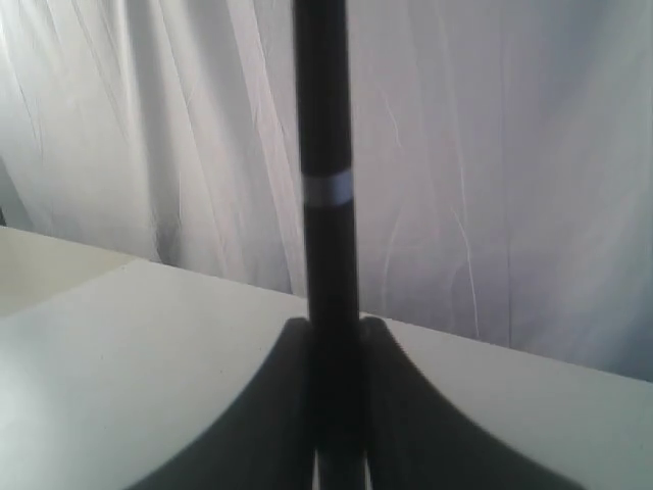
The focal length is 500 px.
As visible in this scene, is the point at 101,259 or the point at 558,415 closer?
the point at 558,415

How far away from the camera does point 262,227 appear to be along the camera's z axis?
1041mm

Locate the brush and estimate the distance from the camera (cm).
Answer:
[327,153], 9.0 cm

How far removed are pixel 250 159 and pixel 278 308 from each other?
0.323 meters

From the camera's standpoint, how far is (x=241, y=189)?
104.5 centimetres

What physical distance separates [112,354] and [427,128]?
0.576 m

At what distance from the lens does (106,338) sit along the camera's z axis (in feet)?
2.714

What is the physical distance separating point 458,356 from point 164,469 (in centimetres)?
59.6

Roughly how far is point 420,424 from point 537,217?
623mm

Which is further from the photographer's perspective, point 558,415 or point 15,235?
point 15,235

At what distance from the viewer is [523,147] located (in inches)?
24.53

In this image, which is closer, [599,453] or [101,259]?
[599,453]

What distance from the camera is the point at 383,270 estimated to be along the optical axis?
0.853 metres

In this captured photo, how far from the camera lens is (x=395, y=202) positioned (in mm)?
787

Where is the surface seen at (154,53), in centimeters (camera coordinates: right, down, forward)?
(-36.4, -36.2, 108.1)

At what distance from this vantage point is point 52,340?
853 mm

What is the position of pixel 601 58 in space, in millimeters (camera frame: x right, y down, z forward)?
(291, -173, 535)

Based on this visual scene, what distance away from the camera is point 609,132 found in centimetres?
55.3
